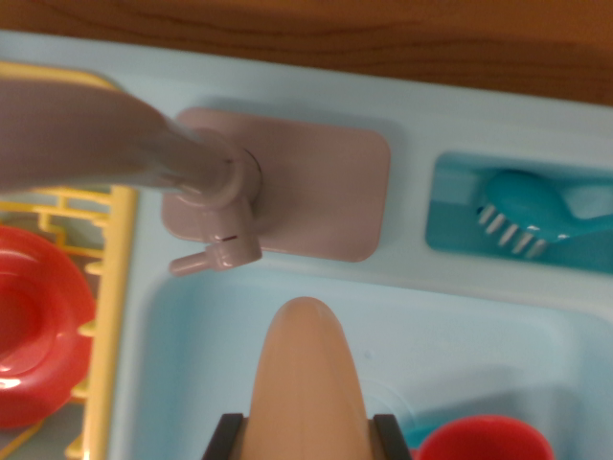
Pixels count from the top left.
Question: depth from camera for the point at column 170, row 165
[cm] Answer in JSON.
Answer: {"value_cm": 12.8}

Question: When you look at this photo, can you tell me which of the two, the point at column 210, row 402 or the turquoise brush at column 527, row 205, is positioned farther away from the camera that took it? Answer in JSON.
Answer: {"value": "point at column 210, row 402"}

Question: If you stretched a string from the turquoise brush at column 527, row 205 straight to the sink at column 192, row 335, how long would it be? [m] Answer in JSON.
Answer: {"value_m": 0.169}

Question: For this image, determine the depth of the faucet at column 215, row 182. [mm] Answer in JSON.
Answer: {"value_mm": 170}

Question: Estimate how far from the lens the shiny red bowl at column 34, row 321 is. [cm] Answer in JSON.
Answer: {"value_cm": 28.5}

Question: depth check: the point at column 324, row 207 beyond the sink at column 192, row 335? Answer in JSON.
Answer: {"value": false}

